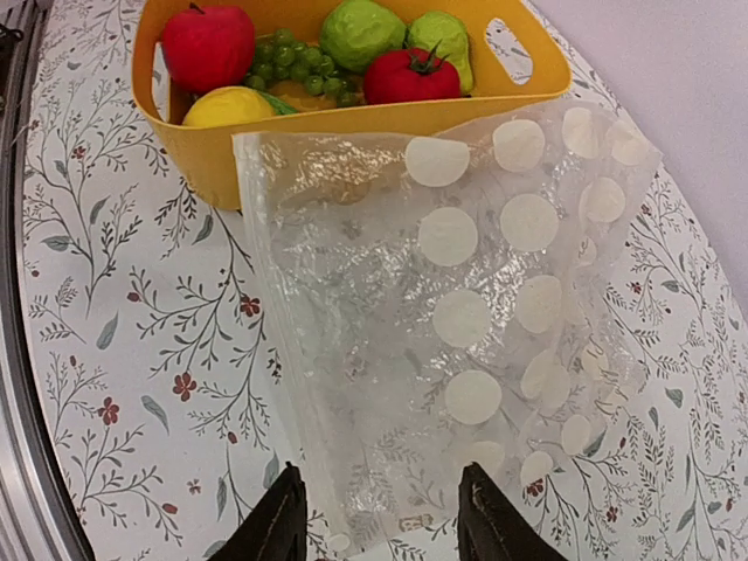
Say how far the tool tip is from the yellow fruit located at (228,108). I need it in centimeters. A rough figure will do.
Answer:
I estimate 23 cm.
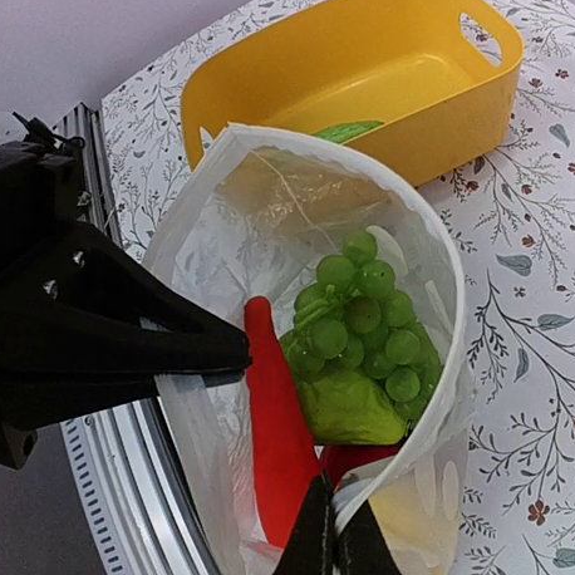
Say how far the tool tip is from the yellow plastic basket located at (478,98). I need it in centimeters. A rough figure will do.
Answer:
I estimate 31 cm.
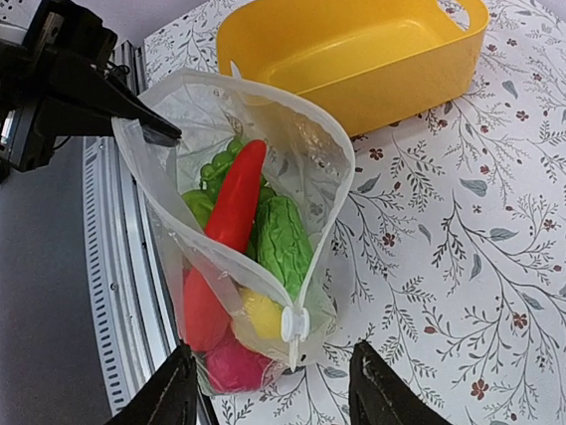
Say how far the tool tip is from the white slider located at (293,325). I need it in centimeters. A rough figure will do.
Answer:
I estimate 12 cm.
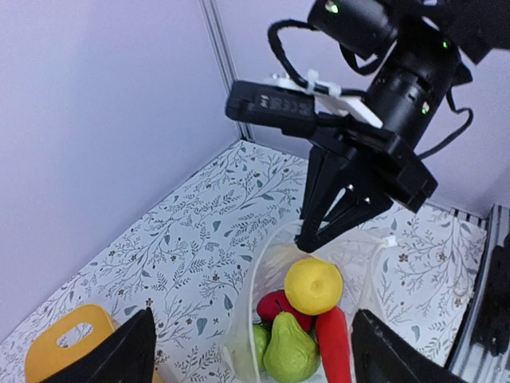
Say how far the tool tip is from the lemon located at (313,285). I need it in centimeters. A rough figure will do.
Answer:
I estimate 22 cm.
